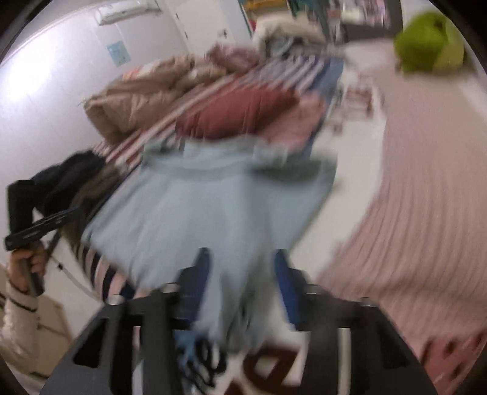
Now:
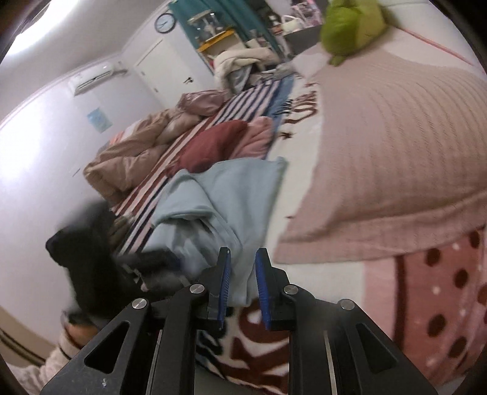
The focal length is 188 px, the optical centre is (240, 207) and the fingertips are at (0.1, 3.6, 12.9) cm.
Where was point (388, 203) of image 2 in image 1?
[454, 286]
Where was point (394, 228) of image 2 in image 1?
[443, 309]
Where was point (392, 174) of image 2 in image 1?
[472, 251]
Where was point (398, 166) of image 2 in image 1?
[479, 242]
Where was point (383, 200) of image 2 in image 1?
[450, 280]
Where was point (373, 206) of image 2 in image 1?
[440, 283]
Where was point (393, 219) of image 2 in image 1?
[445, 301]
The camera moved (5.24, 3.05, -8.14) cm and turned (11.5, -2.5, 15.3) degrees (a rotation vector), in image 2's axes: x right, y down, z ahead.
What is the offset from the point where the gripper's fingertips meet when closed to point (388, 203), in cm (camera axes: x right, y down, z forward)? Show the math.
In image 1: (454, 286)
Lens distortion: too large to triangulate
Depth ≈ 12.6 cm
Right of the camera ≈ 12.9 cm
Down from the camera ≈ -0.4 cm
From the fingertips = (right, down, depth) − fingertips = (12.9, -0.4, 12.6) − (0.1, 3.6, 12.9) = (12.8, -4.0, -0.3) cm
Between the fingers? no
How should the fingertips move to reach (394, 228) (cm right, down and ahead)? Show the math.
In image 1: (443, 309)
Lens distortion: too large to triangulate
Depth ≈ 12.5 cm
Right of the camera ≈ 13.7 cm
Down from the camera ≈ 1.9 cm
From the fingertips = (right, down, depth) − fingertips = (13.7, 1.9, 12.5) − (0.1, 3.6, 12.9) = (13.6, -1.7, -0.4) cm
Between the fingers? no
